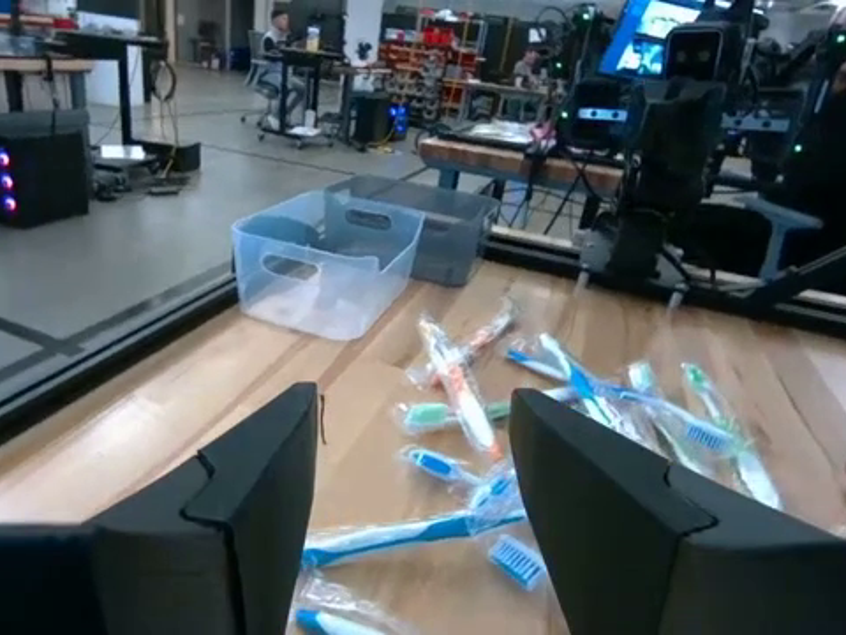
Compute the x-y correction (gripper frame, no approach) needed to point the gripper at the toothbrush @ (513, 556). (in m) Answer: right by 0.065, down by 0.156
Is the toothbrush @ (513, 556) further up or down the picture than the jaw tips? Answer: down
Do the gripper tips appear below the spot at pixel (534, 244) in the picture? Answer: yes
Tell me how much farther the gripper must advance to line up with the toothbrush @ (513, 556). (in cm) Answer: 13.7
